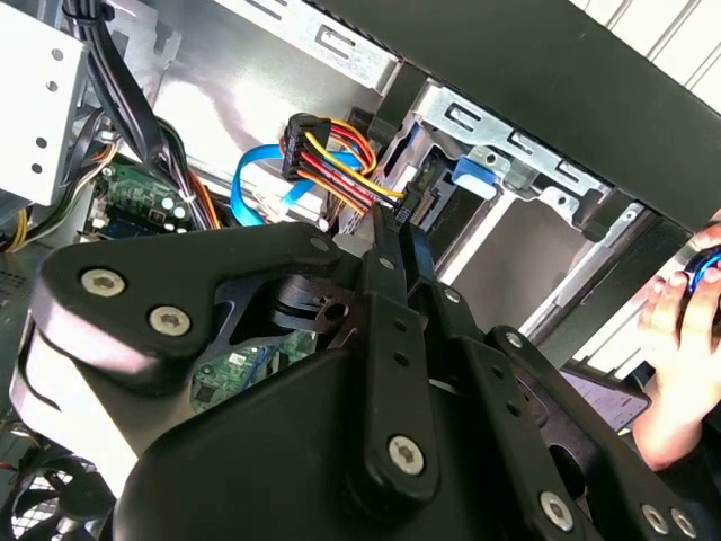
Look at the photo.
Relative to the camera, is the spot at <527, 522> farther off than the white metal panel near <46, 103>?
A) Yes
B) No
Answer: B) No
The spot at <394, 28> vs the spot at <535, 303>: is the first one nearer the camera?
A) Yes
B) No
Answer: A) Yes
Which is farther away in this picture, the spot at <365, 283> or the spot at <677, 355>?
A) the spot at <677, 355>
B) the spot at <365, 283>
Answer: A) the spot at <677, 355>
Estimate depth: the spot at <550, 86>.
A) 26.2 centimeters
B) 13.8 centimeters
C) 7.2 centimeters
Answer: B) 13.8 centimeters
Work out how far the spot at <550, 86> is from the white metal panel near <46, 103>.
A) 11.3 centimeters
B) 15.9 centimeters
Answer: B) 15.9 centimeters
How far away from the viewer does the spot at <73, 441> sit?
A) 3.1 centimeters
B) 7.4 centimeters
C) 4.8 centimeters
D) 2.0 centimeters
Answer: B) 7.4 centimeters
